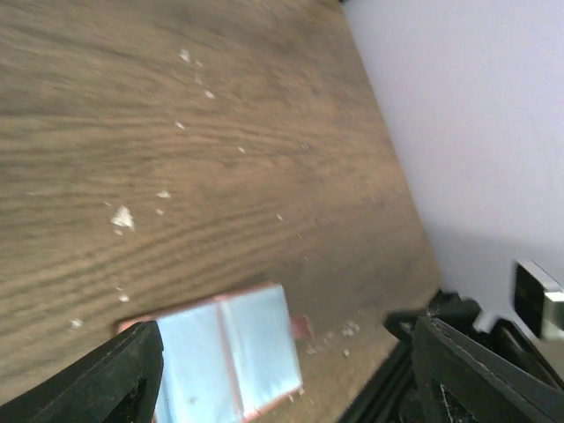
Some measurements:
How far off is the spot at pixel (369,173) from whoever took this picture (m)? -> 0.605 m.
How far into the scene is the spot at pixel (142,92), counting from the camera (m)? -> 0.303 m.
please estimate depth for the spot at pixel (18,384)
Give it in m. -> 0.187 m.
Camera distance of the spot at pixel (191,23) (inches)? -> 14.9 in.
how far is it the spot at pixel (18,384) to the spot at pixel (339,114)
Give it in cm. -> 53.3 cm.
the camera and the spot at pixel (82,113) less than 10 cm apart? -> Nope.
